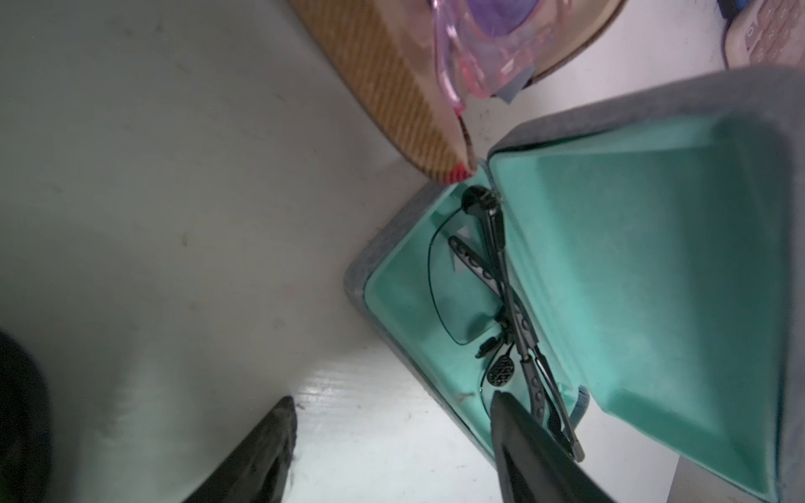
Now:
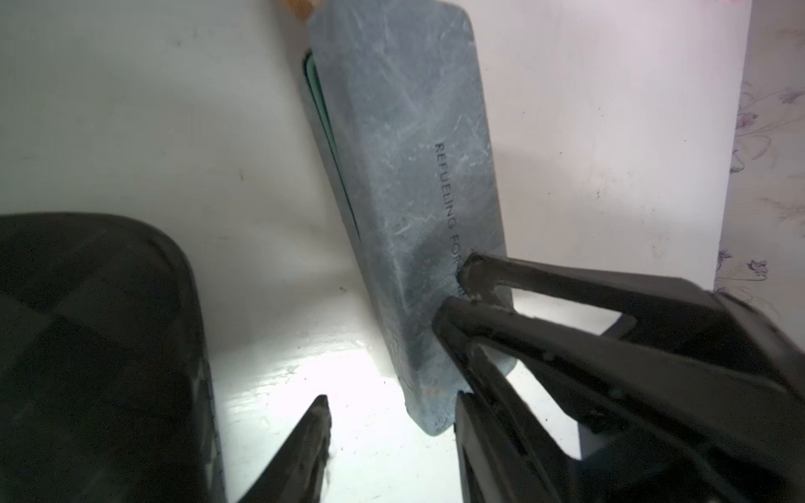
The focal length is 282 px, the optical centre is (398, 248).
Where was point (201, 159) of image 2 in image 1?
[119, 191]
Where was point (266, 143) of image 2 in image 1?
[232, 186]
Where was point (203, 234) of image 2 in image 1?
[93, 303]
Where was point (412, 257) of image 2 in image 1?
moved
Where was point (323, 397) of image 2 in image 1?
on the gripper
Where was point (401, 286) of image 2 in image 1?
moved
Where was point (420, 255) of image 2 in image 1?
moved
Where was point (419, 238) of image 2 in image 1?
moved
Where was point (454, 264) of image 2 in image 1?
moved
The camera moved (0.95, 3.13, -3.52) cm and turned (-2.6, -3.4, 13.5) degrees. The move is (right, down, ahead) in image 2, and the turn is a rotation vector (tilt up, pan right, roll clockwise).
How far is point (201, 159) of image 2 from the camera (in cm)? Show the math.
Match in image 1: (119, 191)
Lens distortion: small
With the camera's turn undone = (119, 191) rotated by (2.6, 3.4, -13.5) degrees = (142, 243)
Parallax in y = 243 − 159 = 84 px
Pixels from centre = 243 − 248 = -5 px
Depth = (focal length × move down − pixels from centre × move ahead) / parallax = (282 × 3.13 − (-5) × (-3.52)) / 84 = (882.66 − 17.6) / 84 = 865.06 / 84 = 10.3 cm
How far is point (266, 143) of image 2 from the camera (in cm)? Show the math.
Match in image 1: (232, 186)
Lens distortion: small
With the camera's turn undone = (232, 186) rotated by (2.6, 3.4, -13.5) degrees = (242, 213)
Parallax in y = 213 − 143 = 70 px
Pixels from centre = 213 − 248 = -35 px
Depth = (focal length × move down − pixels from centre × move ahead) / parallax = (282 × 3.13 − (-35) × (-3.52)) / 70 = (882.66 − 123.2) / 70 = 759.46 / 70 = 10.8 cm
